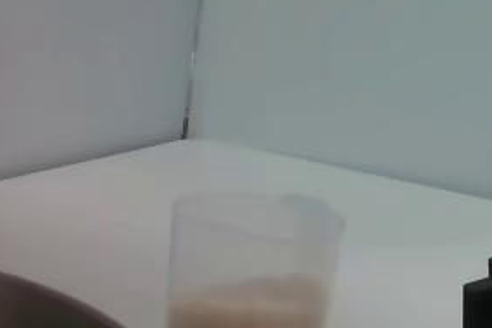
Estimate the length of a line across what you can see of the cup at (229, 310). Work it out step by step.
True size ≈ 5.7 cm
Edges: (170, 307), (325, 316)
Size in the image = √((325 - 170)² + (316 - 307)²) = 155 px
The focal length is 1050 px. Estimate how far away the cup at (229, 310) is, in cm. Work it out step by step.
Depth = focal length · true size / size in the image = 1050 · 5.7 / 155 = 38.6 cm
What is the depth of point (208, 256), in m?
0.38
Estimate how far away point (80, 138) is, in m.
0.79
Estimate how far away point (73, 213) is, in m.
0.64
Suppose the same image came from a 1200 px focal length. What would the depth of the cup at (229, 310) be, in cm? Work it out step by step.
Depth = focal length · true size / size in the image = 1200 · 5.7 / 155 = 44.1 cm
